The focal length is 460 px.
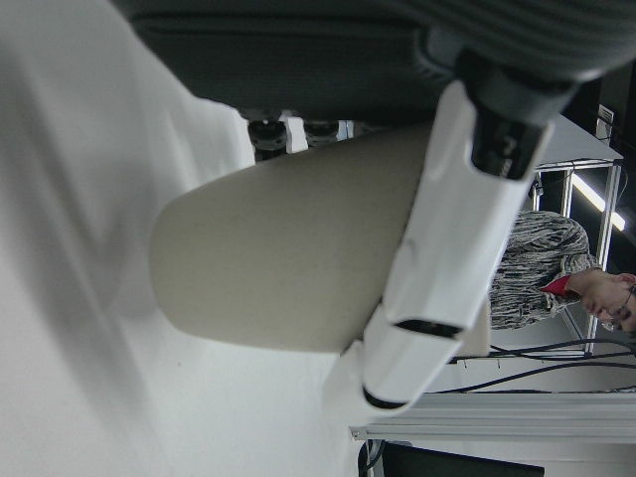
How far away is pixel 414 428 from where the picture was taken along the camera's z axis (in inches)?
24.86

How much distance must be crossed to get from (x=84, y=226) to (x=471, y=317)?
4.98 inches

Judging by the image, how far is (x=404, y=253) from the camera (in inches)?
3.45

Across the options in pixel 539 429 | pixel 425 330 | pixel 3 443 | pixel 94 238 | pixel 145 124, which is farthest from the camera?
pixel 539 429

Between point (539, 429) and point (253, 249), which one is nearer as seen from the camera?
point (253, 249)

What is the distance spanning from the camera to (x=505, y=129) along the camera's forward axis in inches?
2.73

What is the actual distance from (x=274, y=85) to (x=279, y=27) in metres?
0.016

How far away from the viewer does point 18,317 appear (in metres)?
0.125

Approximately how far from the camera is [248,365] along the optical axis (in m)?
0.295

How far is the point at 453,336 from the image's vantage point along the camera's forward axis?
0.090m

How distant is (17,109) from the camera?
12.8 centimetres

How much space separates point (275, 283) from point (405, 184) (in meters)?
0.041

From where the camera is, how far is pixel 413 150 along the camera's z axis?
0.108m

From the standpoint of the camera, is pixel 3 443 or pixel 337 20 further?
pixel 3 443

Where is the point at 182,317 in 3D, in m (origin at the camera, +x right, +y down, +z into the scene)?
(-0.042, 0.025, 0.141)

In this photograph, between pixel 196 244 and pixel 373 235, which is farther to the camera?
pixel 196 244

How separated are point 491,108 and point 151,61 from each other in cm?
17.4

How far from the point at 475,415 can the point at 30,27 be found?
636mm

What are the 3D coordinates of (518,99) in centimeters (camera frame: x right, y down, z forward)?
(2.9, -2.0, 6.7)

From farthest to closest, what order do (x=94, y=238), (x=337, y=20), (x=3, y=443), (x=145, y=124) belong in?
1. (x=145, y=124)
2. (x=94, y=238)
3. (x=3, y=443)
4. (x=337, y=20)

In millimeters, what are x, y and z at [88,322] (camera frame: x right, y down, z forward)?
(-76, 28, 151)

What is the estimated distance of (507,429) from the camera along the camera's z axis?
23.84 inches

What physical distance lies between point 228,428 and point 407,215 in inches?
7.93
